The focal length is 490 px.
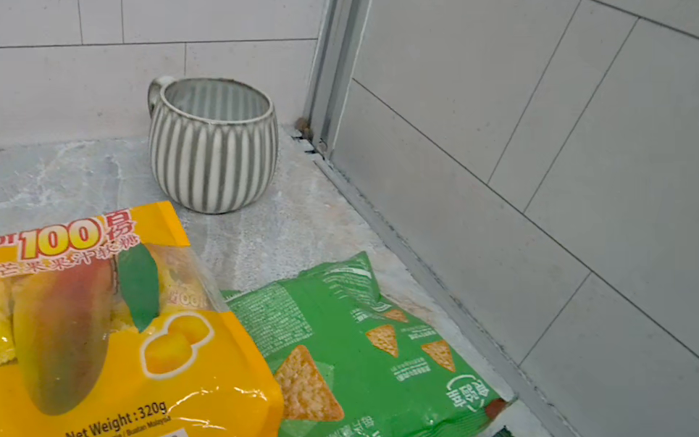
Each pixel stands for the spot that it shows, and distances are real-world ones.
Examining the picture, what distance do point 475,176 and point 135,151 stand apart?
288mm

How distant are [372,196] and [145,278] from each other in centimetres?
33.7

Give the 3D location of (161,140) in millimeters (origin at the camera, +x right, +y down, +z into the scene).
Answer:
(-139, -55, 349)

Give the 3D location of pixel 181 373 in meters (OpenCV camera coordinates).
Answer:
(-0.069, 0.060, 0.187)

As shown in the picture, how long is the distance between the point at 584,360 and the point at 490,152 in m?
0.15

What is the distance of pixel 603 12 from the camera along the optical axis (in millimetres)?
345

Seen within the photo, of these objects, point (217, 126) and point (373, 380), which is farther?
point (217, 126)

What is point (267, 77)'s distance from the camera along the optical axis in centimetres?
53.2

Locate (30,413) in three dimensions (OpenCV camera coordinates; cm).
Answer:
(-11.7, 6.7, 15.2)

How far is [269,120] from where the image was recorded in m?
0.36

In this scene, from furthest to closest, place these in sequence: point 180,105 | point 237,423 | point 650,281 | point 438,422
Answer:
1. point 180,105
2. point 650,281
3. point 438,422
4. point 237,423

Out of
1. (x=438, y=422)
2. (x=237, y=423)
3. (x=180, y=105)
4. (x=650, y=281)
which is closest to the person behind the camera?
(x=237, y=423)

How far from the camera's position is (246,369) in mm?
198

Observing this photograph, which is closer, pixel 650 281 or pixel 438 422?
pixel 438 422

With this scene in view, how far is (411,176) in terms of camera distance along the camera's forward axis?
0.48 meters

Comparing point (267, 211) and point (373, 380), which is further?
point (267, 211)

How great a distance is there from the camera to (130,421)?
6.69 inches

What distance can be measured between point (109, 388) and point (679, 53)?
1.051ft

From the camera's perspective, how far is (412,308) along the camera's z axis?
1.157 ft

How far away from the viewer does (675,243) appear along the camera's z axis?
320mm

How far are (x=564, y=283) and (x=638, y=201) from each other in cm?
6.4

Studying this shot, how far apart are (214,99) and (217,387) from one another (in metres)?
0.27

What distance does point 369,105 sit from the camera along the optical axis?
0.52m
